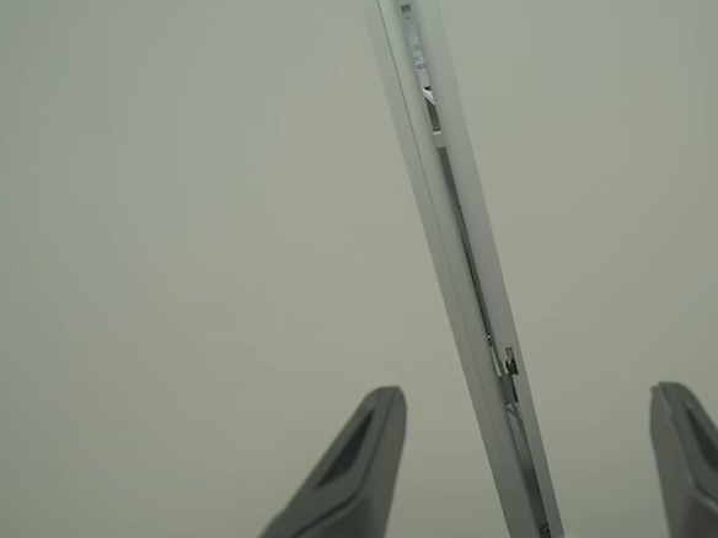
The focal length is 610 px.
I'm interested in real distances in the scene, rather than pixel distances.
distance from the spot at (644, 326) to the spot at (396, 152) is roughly 334 millimeters
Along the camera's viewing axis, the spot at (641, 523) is 640 millimeters out.
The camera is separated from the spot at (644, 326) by 599 millimeters.
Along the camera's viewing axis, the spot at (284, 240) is 776 millimeters out.
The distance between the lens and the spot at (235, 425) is 865 millimeters.
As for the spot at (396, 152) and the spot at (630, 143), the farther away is the spot at (396, 152).
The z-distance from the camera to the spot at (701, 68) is 533 millimeters.
